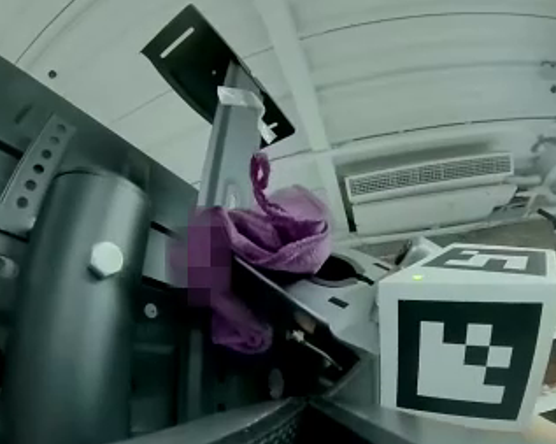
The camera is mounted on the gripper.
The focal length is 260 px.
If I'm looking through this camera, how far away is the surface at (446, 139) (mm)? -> Approximately 1736 millimeters.
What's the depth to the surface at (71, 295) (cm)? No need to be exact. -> Maybe 8 centimeters.
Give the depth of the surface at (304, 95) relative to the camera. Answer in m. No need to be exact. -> Approximately 1.38 meters.
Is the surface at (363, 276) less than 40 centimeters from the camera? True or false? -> true
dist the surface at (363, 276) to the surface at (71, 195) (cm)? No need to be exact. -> ~16 centimeters
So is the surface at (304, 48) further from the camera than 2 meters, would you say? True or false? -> false
